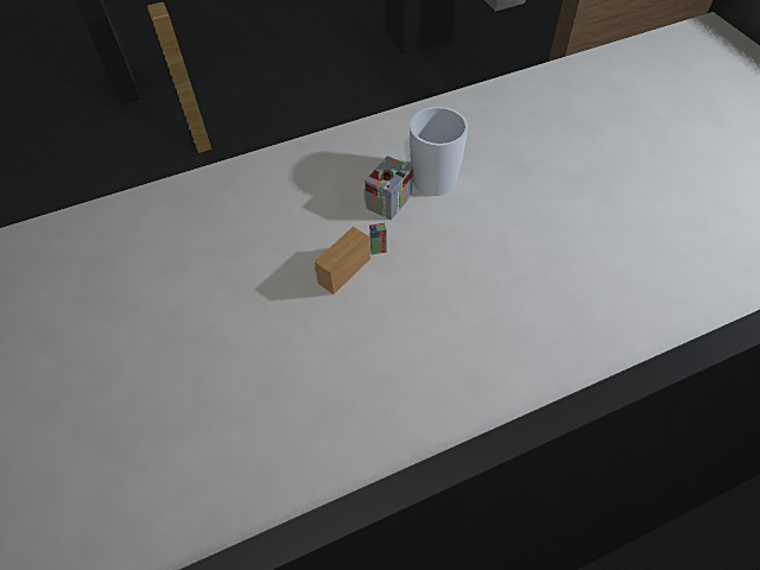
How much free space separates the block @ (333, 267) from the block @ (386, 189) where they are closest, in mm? 78
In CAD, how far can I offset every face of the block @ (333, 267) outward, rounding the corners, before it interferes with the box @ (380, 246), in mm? 8
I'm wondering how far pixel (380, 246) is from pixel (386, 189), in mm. 85
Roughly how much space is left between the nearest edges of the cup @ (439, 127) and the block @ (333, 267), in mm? 149
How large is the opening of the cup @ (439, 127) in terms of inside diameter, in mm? 79
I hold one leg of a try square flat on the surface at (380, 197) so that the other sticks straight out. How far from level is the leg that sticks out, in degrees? 0
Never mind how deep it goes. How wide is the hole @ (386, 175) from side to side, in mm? 23
